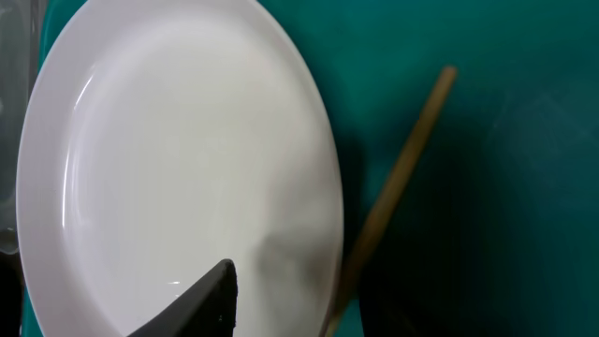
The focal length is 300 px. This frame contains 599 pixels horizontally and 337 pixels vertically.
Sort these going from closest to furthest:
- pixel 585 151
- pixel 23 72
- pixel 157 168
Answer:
1. pixel 585 151
2. pixel 157 168
3. pixel 23 72

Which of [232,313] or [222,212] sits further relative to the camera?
[222,212]

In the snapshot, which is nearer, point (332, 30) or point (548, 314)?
point (548, 314)

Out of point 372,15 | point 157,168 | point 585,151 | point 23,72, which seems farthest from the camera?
point 23,72

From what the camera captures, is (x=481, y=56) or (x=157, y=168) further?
(x=157, y=168)

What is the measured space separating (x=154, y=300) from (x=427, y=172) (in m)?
0.129

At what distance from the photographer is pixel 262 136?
0.359ft

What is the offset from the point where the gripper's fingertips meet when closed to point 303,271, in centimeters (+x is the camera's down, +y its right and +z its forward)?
(0.1, 0.3, 0.8)

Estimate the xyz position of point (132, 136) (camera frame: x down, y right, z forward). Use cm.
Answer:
(-1.5, -7.9, 14.5)

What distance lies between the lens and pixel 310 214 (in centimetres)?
10.1

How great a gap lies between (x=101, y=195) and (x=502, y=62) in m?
0.179

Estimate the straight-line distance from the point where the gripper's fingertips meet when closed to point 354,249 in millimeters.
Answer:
22

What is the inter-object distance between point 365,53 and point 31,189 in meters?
0.182

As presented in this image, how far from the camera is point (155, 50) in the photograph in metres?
0.134

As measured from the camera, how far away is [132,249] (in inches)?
5.73

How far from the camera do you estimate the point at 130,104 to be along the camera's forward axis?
14.5 centimetres

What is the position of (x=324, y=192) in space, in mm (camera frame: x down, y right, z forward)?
(8, 9, 99)

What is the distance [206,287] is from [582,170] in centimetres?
9.9

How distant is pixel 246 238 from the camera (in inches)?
4.47

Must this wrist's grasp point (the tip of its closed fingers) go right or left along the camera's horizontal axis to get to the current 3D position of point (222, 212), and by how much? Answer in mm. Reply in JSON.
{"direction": "left", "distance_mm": 29}

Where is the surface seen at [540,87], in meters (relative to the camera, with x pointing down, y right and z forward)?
(-0.021, 0.065, 0.081)

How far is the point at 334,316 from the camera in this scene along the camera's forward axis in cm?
10.1

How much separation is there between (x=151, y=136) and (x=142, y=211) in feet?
0.117

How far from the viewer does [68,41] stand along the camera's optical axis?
5.55 inches

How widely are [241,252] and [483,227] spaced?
3.18 inches

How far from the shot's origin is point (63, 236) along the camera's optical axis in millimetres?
164

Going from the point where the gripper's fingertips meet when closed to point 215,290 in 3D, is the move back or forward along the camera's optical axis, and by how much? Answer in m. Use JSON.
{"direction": "back", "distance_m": 0.020}
